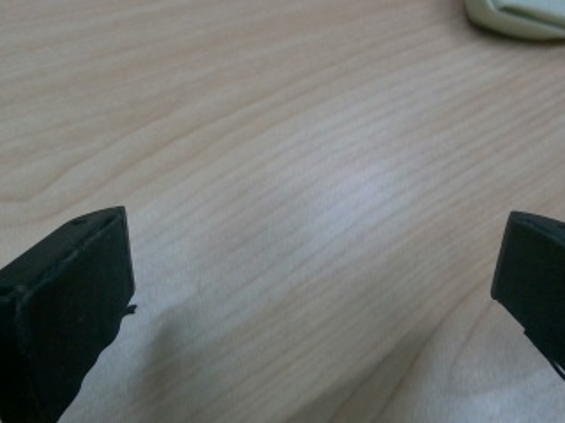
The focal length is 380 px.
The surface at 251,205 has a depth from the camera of 13.1 cm.
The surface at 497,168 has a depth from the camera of 14.6 cm.
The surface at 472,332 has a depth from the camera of 11.3 cm.
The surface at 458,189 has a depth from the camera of 14.0 cm.
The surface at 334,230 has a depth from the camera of 12.8 cm.
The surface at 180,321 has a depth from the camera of 11.0 cm.
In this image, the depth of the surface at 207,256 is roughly 12.1 cm.
